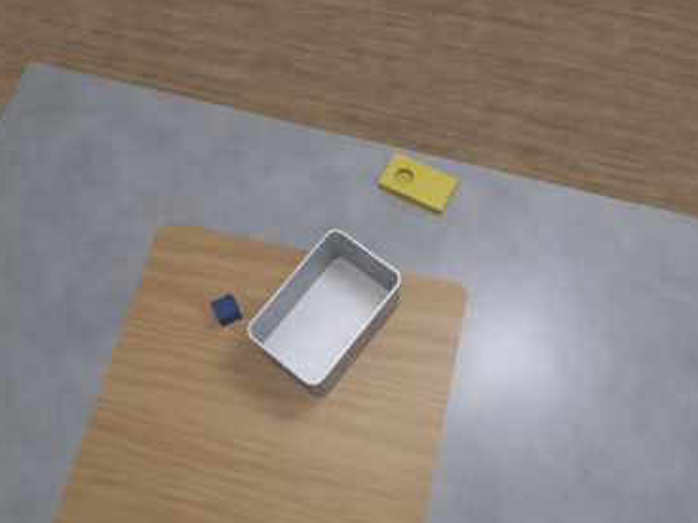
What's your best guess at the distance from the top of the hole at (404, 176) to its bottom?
0.5in

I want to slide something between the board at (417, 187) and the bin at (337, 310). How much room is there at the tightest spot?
3.8in

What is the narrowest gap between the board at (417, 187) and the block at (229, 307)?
8.6in

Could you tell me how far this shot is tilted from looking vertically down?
20°

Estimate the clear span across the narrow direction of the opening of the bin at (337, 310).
3.6in

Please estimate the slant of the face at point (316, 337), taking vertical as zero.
90°

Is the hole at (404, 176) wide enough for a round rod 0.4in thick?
Yes

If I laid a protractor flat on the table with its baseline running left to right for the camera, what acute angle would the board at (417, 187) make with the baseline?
28°

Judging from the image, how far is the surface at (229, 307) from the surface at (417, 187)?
10.3in

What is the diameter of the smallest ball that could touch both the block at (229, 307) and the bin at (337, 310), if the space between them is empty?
1.4in

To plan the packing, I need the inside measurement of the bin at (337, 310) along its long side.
5.7in

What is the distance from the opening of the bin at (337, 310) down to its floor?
3.2in

